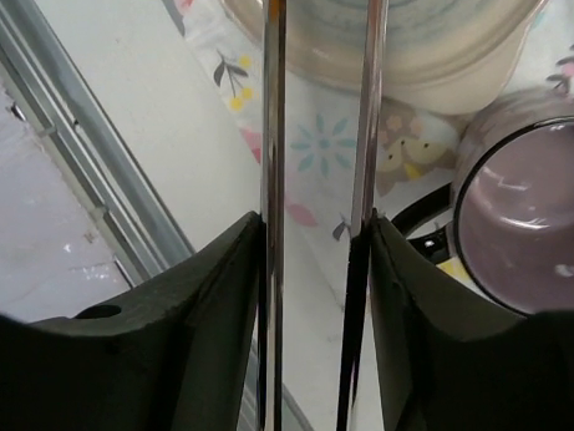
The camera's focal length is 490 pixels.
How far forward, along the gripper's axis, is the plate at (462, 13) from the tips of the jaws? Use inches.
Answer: Roughly 5.3in ahead of the tips.
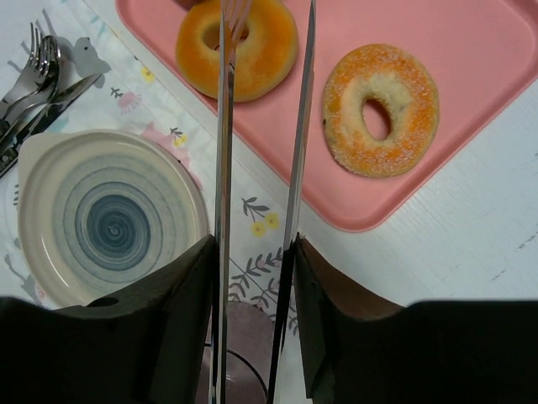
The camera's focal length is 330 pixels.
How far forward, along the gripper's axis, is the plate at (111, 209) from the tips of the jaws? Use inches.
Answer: Roughly 4.4in ahead of the tips.
